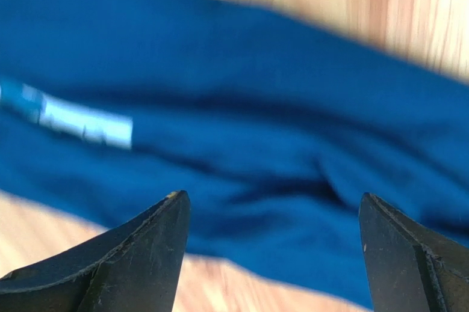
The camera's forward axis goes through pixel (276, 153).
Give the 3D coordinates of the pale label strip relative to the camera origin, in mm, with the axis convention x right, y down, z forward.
(-161, -32, 263)

